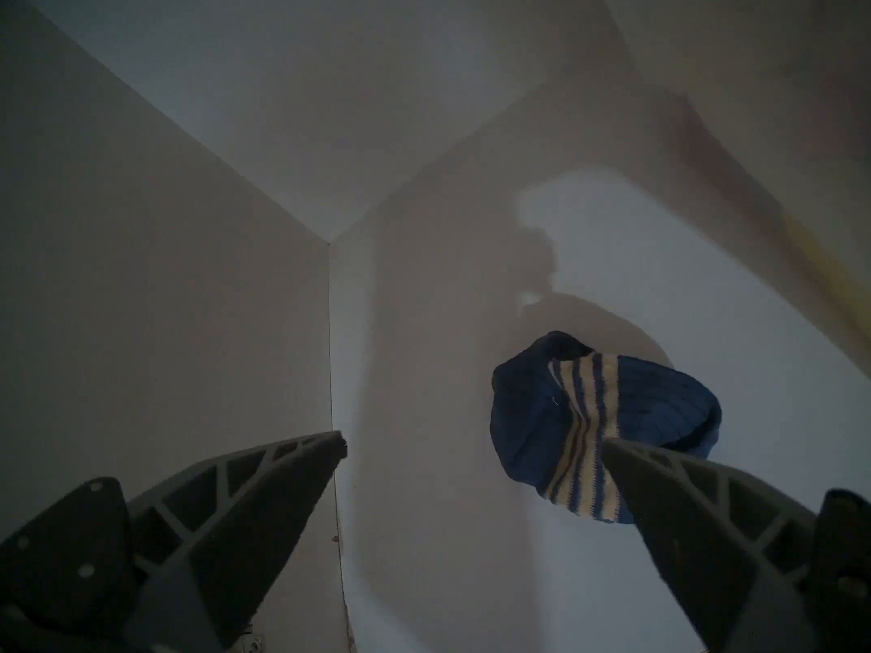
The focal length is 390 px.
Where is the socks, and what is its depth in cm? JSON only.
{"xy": [591, 424], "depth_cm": 19.2}
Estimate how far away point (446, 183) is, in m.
0.46
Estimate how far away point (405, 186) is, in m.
0.51
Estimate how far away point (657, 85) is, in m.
0.26
